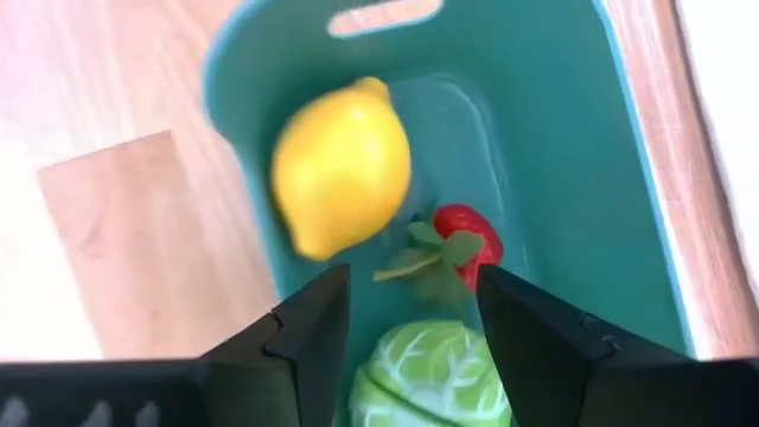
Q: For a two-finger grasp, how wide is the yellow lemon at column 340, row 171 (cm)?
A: 4.2 centimeters
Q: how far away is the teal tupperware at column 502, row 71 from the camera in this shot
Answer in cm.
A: 13.4 centimeters
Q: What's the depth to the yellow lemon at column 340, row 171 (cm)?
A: 10.9 centimeters
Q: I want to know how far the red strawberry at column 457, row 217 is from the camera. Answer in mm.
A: 137 millimeters
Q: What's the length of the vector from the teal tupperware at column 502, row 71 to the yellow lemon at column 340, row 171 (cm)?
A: 7.1 centimeters
